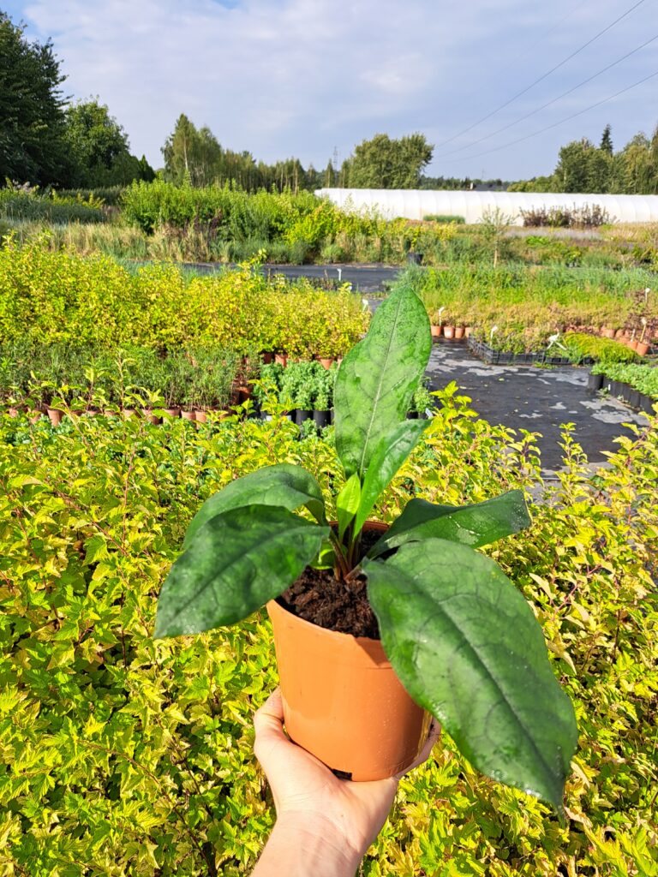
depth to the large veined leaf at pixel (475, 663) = 0.369 m
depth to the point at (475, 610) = 0.396 m
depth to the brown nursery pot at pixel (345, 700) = 0.500 m
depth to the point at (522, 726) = 0.350 m
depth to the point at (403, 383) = 0.568 m
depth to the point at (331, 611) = 0.494 m
